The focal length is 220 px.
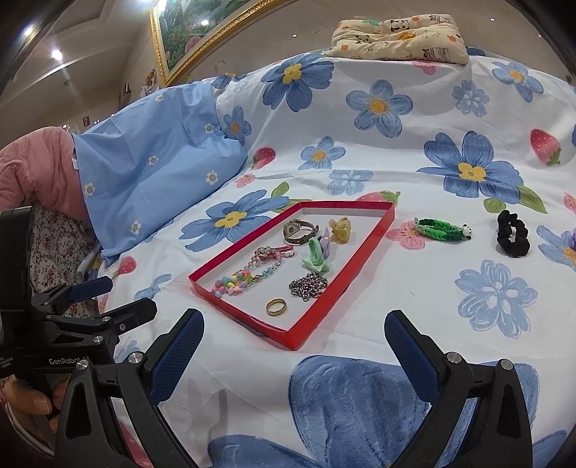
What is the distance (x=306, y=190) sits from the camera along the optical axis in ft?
1.79

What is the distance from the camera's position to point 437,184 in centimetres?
37.6

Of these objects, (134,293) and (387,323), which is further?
(134,293)

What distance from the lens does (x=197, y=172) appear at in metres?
0.69

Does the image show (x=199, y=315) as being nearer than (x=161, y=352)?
No

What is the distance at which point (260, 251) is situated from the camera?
0.34 m

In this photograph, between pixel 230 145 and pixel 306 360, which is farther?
pixel 230 145

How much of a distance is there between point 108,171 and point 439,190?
3.211 ft

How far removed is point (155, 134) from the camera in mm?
695

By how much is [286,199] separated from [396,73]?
0.47 m

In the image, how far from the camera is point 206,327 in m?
0.20

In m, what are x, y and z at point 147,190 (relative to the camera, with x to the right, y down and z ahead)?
(-0.484, -0.191, 0.606)

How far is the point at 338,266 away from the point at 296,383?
0.17 metres

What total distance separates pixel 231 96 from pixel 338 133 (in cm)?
50.3

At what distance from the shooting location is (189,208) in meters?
0.68

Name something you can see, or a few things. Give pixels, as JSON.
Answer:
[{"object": "black scrunchie", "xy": [513, 234]}, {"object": "green braided bracelet", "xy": [441, 229]}]

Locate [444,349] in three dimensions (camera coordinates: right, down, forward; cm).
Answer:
(12.7, 8.5, 13.9)

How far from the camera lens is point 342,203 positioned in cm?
40.8
